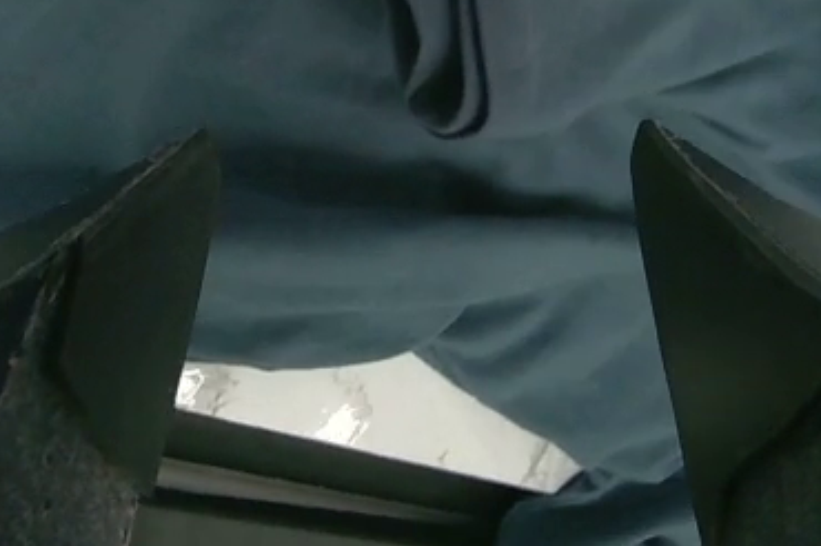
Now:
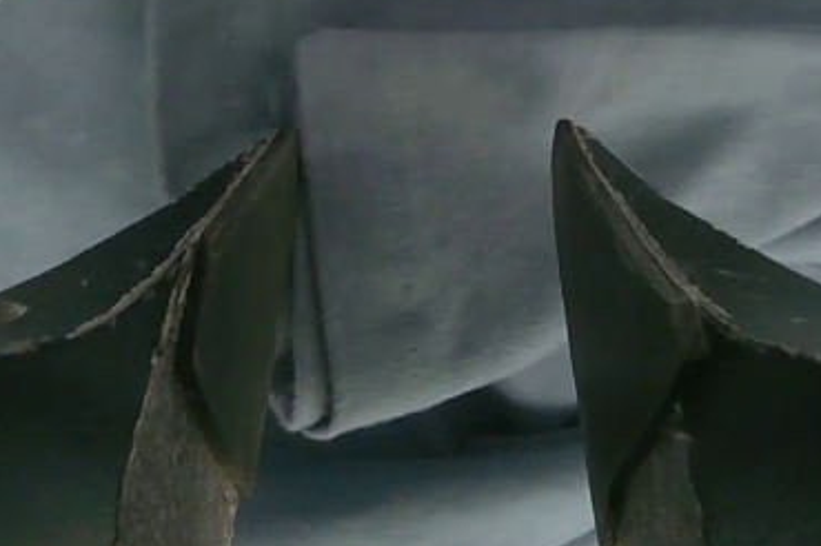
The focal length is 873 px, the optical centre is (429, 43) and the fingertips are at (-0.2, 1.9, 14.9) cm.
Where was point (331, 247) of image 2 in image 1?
[487, 12]
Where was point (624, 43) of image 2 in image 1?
out of view
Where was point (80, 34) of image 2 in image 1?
out of view
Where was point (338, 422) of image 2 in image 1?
[485, 127]
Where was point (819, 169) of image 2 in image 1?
[723, 37]
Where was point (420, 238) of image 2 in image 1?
[528, 20]
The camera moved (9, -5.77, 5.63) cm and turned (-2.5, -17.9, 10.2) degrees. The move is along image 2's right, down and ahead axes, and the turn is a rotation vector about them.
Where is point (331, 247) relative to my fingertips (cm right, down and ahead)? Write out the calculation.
In image 1: (487, 12)
Lens distortion: small
With the camera's turn undone = (487, 12) rotated by (2.5, 17.9, -10.2) degrees = (765, -66)
Parallax in x = 765 - 331 = 434 px
Pixels from centre = 765 - 429 = 336 px
Depth = (focal length * move right - pixels from centre * move ahead) / parallax = (873 * 9 - 336 * 5.63) / 434 = (7857 - 1891.68) / 434 = 5965.32 / 434 = 13.7 cm
Right of the camera = (x - centre x) * depth / focal length = (331 - 429) * 13.7 / 873 = -1.5 cm
Down from the camera = (y - centre y) * depth / focal length = (247 - 43) * 13.7 / 873 = 3.2 cm
Offset = (right, down, depth) - fingertips = (-1.5, 3.2, 13.7) - (-0.2, 1.9, 14.9) = (-1.3, 1.3, -1.2) cm
Would the fingertips close on that exact spot? yes
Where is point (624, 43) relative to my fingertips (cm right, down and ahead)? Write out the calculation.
In image 1: out of view, so can't triangulate
Estimated depth ~ 15.4 cm
Right of the camera = (x - centre x) * depth / focal length = (624 - 429) * 15.4 / 873 = 3.4 cm
Down from the camera = (y - centre y) * depth / focal length = (43 - 43) * 15.4 / 873 = 0.0 cm
Offset = (right, down, depth) - fingertips = (3.4, 0.0, 15.4) - (-0.2, 1.9, 14.9) = (3.6, -1.9, 0.5) cm
Would the fingertips close on that exact spot? no
